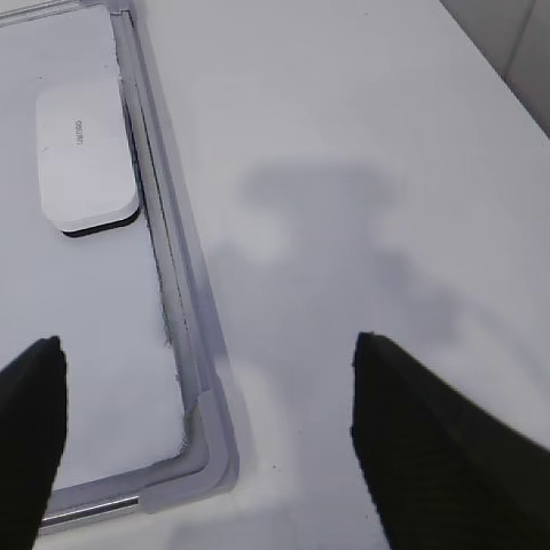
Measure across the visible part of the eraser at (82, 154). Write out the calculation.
Actual size ~ 6.3 cm
Opposite edges: (36, 163), (129, 146)
Size in pixels = sqrt((129 - 36)**2 + (163 - 146)**2) = 95 px
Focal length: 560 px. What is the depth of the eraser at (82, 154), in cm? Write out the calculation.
Distance = focal length * actual size / size in pixels = 560 * 6.3 / 95 = 37.1 cm
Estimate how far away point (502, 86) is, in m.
0.411
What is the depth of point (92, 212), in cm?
35.6
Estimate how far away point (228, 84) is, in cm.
44.3
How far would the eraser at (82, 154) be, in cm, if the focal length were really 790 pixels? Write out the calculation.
Distance = focal length * actual size / size in pixels = 790 * 6.3 / 95 = 52.4 cm
